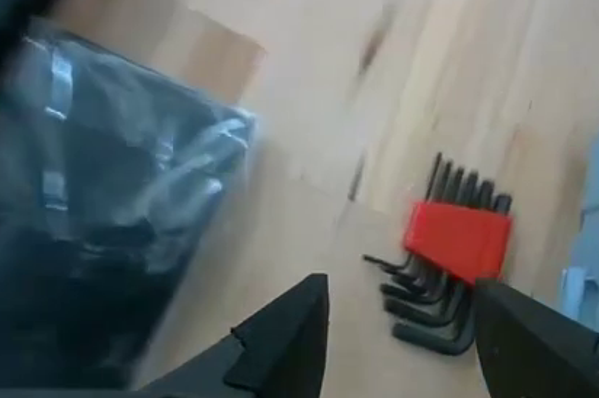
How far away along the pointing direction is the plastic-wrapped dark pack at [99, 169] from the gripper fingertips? 2.0 centimeters
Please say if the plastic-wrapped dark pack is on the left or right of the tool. left
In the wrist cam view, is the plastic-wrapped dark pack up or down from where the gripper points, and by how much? up by 2.6 centimeters
